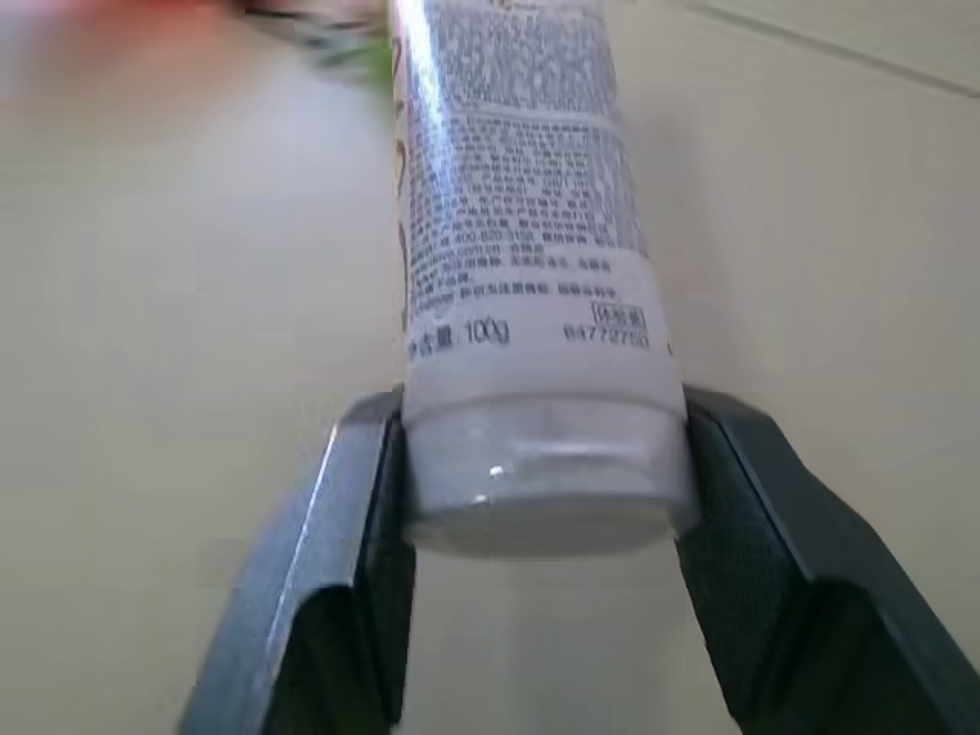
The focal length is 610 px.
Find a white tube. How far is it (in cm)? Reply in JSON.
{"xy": [545, 417], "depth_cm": 7.2}
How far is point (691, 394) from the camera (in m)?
0.084
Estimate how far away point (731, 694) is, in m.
0.072
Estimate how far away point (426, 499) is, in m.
0.073
